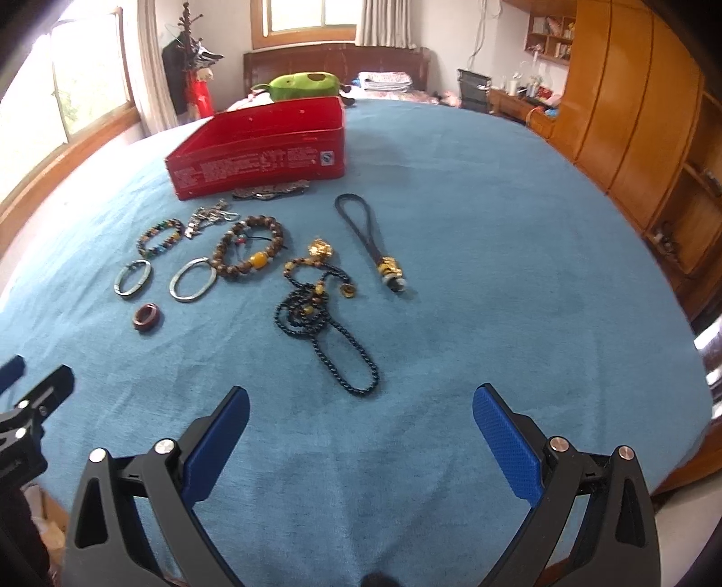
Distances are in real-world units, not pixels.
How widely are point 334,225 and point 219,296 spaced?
0.432ft

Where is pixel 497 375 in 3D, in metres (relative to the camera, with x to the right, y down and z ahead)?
(0.101, 0.049, 0.182)

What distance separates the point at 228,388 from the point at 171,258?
0.17m

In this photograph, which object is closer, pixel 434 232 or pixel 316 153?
pixel 434 232

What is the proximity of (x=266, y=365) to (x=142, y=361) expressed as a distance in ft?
0.38

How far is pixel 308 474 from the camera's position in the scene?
142 mm

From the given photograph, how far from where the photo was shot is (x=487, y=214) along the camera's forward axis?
0.969 feet

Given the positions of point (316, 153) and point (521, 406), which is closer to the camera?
point (521, 406)

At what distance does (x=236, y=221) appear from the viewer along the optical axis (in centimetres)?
27.2

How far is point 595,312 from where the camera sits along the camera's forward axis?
0.715 feet

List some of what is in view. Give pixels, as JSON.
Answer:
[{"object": "braided cord", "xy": [368, 240]}, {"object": "wooden cabinets", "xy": [631, 135]}, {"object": "dark bead necklace", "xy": [320, 316]}]

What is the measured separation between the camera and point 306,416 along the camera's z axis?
6.42 inches

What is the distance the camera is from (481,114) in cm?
65.1

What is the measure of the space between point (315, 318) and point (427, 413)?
0.336 ft

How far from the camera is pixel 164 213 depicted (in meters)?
0.29

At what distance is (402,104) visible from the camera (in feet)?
1.99

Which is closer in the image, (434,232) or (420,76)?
(434,232)

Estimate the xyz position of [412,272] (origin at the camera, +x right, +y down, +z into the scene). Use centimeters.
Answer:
(4.5, -3.1, 23.4)
